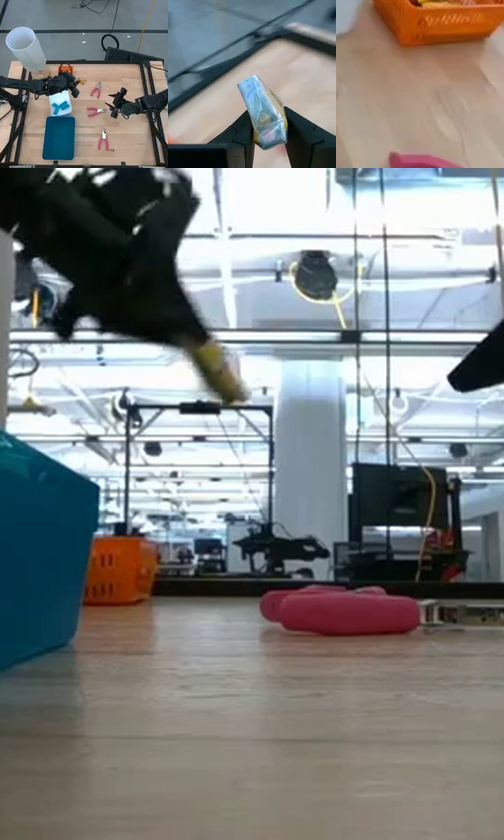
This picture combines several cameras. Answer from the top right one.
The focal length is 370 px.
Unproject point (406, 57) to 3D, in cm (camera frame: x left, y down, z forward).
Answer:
(1.5, -2.8, 40.7)

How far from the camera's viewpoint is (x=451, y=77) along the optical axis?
406 millimetres

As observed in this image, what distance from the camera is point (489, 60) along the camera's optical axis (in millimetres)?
453

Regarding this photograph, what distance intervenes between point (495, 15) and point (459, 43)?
0.05m

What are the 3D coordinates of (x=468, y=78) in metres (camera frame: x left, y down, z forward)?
(-0.051, -0.004, 0.414)

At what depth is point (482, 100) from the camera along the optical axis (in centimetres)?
39.5

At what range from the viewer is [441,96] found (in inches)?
14.92

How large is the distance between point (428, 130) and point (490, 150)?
2.40 inches

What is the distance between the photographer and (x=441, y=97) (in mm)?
377

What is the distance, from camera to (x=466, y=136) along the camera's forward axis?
34.9 centimetres

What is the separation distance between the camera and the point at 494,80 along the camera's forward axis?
0.43 meters

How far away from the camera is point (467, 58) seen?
1.450ft

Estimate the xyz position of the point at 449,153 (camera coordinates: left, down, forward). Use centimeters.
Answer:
(-2.5, 6.1, 32.7)

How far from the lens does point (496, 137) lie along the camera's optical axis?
1.186ft
